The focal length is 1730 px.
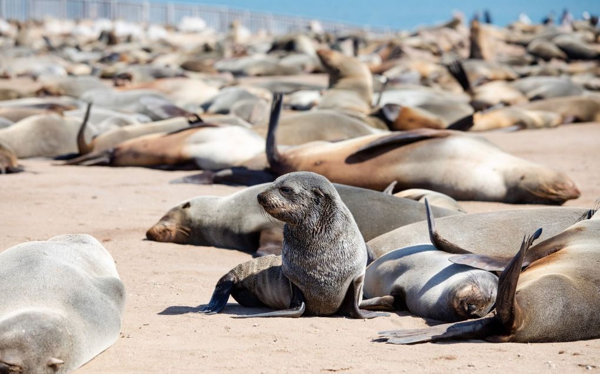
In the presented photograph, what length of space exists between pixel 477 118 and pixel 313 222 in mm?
17328

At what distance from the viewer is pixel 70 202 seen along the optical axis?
14031 mm

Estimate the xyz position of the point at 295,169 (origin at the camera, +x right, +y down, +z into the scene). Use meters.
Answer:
(-0.04, -0.15, 14.84)

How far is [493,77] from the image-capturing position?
118 feet

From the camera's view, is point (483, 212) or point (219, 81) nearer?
point (483, 212)

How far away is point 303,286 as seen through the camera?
26.2 feet

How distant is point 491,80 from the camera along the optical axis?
3581 cm

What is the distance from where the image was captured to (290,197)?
7820mm

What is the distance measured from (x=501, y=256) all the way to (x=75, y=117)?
14.9 metres

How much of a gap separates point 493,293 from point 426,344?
3.05 feet

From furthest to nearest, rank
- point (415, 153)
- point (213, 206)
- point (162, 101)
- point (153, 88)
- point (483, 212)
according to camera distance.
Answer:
1. point (153, 88)
2. point (162, 101)
3. point (415, 153)
4. point (213, 206)
5. point (483, 212)

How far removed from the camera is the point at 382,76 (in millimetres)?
36937

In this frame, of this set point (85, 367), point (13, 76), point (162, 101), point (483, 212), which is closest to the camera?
point (85, 367)

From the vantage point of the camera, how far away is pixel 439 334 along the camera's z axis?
696 cm

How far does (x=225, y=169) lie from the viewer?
16.4 metres

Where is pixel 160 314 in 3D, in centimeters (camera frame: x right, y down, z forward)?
(-63, 58, 784)

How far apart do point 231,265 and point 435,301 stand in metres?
2.82

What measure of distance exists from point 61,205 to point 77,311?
7519 millimetres

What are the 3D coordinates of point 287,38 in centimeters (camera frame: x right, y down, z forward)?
(-38, -444, 5153)

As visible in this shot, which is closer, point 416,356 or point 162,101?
point 416,356

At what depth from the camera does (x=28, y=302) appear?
245 inches

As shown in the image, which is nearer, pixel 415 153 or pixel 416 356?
pixel 416 356

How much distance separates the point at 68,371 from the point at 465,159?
8.53m
